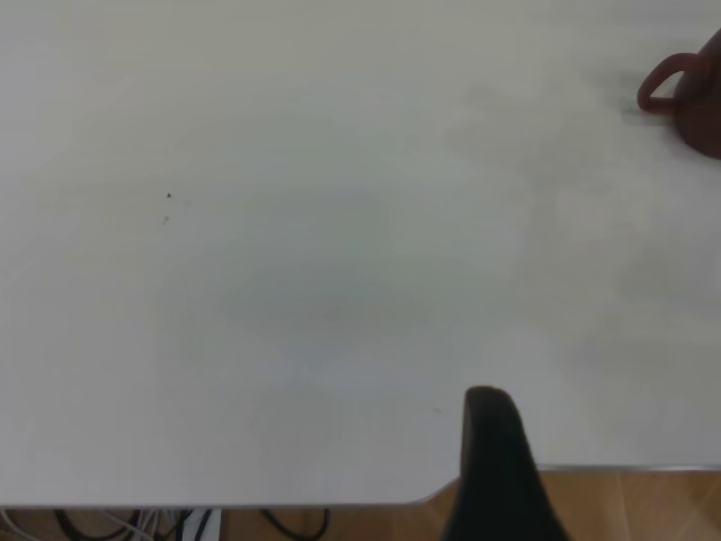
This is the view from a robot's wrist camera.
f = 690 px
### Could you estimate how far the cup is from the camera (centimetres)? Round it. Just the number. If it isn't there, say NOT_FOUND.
55

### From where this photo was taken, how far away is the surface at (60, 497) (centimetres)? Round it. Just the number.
45

